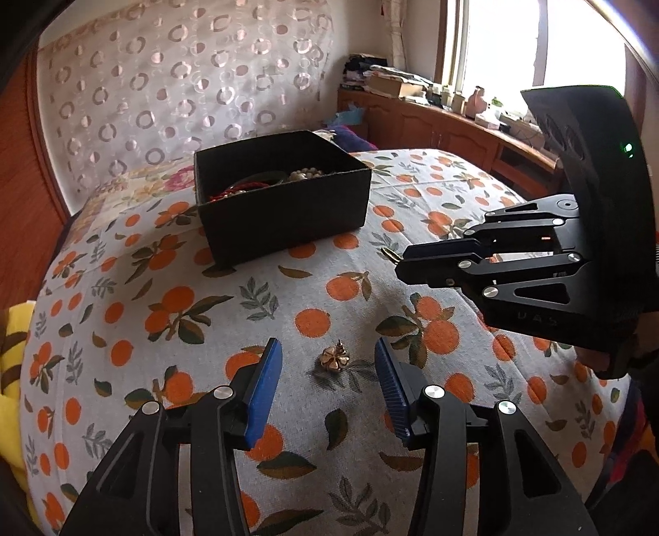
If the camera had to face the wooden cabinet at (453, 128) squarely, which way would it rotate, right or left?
right

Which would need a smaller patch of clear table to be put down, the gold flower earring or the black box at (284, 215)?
the gold flower earring

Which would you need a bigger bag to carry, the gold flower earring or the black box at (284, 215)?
the black box

